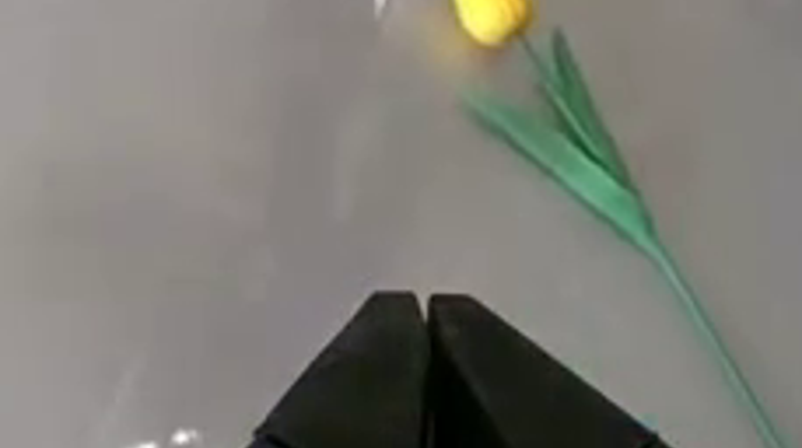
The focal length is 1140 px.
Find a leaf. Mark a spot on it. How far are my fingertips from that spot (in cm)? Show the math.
Where the fingertips would meet: at (434, 355), depth: about 11.0 cm
Leaf: at (544, 145), depth: about 50.1 cm
Forward = object depth - fingertip depth = 50.1 - 11.0 = 39.1 cm
Right of the fingertips: about 8.5 cm
Down from the fingertips: about -2.4 cm
Total distance = sqrt(forward^2 + right^2 + down^2) = sqrt(39.1^2 + 8.5^2 + (-2.4)^2) = 40.1 cm
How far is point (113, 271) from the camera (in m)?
0.417
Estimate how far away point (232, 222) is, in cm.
44.1
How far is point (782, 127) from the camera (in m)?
0.554
